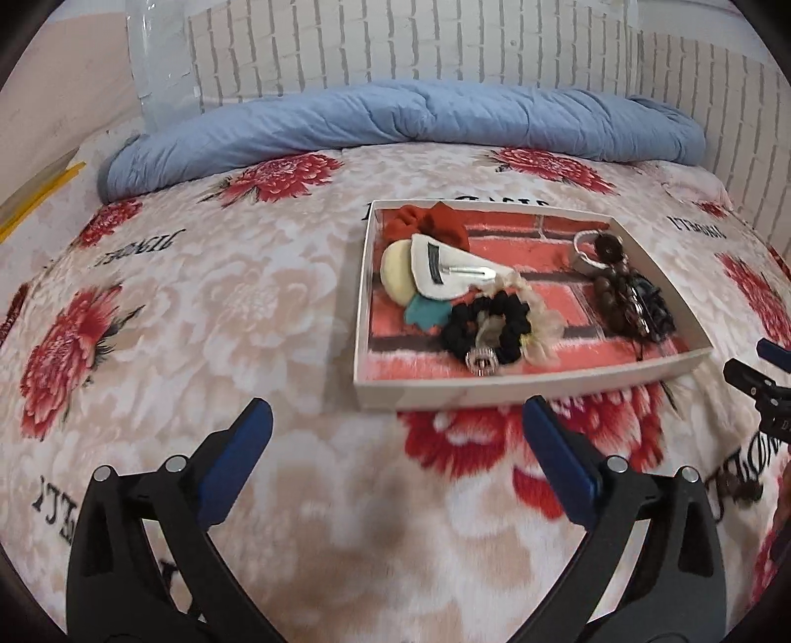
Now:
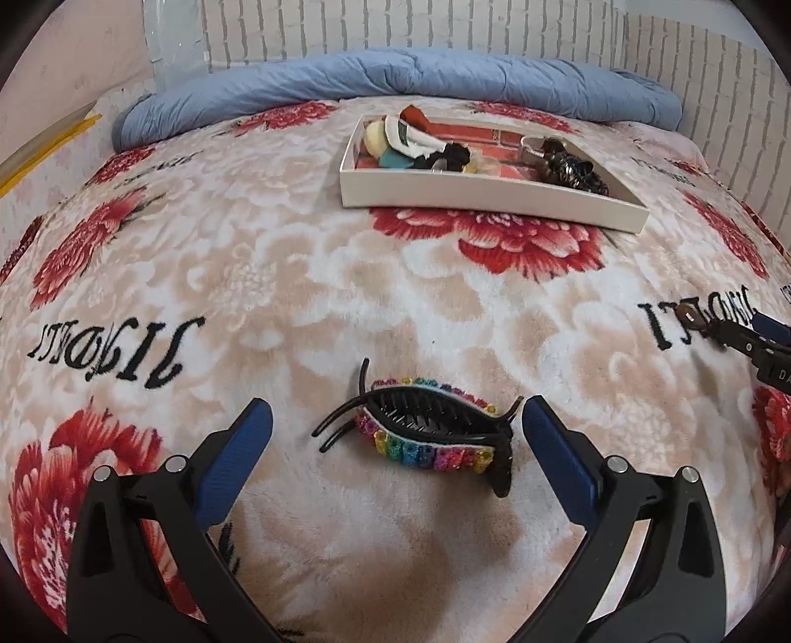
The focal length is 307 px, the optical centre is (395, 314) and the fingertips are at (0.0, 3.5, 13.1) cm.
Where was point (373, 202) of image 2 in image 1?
[402, 407]
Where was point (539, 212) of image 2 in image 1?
[603, 388]
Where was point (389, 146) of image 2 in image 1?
[418, 292]
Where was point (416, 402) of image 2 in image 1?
out of view
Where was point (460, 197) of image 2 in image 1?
[515, 394]
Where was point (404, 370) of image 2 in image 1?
out of view
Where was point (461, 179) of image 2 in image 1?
[519, 385]
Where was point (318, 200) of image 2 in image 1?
[326, 387]
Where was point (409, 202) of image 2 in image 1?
[450, 406]
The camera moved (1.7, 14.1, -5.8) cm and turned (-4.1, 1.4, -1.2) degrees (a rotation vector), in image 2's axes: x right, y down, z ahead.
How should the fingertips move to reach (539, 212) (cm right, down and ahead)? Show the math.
Match in image 1: (603, 388)
Lens distortion: too large to triangulate
Depth by eye ~ 25.2 cm
Right of the camera ~ 13.4 cm
Down from the camera ~ -9.5 cm
Offset = (right, down, depth) - fingertips = (13.4, -9.5, 25.2) - (0.0, 3.5, 13.1) = (13.4, -13.0, 12.1) cm
Is that point where the fingertips would close? no
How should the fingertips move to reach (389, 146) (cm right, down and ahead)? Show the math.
Match in image 1: (418, 292)
Lens distortion: too large to triangulate
Depth by eye ~ 28.3 cm
Right of the camera ~ -0.6 cm
Down from the camera ~ -17.5 cm
Offset = (right, down, depth) - fingertips = (-0.6, -17.5, 28.3) - (0.0, 3.5, 13.1) = (-0.6, -21.0, 15.2) cm
Is that point where the fingertips would close? no
